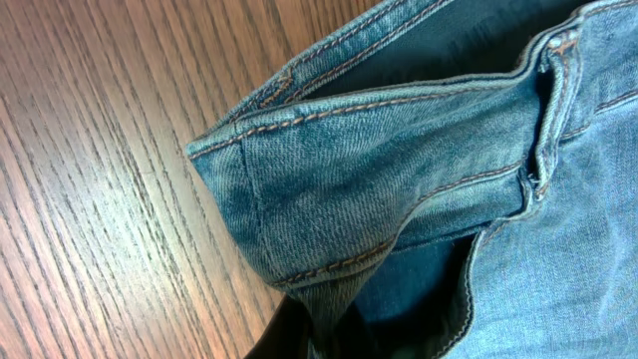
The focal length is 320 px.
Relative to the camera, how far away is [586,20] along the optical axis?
13.3 centimetres

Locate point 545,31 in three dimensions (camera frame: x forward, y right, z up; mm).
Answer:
(134, 95, 63)

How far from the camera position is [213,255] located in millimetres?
144

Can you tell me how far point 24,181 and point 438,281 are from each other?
183 millimetres

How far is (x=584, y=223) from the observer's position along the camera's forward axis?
16.0cm

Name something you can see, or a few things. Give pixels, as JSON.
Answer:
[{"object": "waistband", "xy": [379, 171]}]

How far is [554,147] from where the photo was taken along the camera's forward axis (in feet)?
0.48

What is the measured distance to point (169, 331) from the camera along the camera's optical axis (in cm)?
15.0

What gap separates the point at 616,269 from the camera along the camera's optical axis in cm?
16.6

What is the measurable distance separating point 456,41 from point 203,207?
0.422 ft

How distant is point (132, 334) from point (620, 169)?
245 millimetres

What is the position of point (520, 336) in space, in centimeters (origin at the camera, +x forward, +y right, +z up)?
(16.9, 10.6, -8.2)

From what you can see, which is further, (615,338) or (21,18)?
(615,338)

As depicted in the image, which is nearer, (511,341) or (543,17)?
(543,17)

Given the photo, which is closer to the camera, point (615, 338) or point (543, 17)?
point (543, 17)

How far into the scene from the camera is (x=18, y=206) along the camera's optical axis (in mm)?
132

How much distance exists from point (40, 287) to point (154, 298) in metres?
0.05

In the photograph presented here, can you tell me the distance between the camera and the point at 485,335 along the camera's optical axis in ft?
0.54
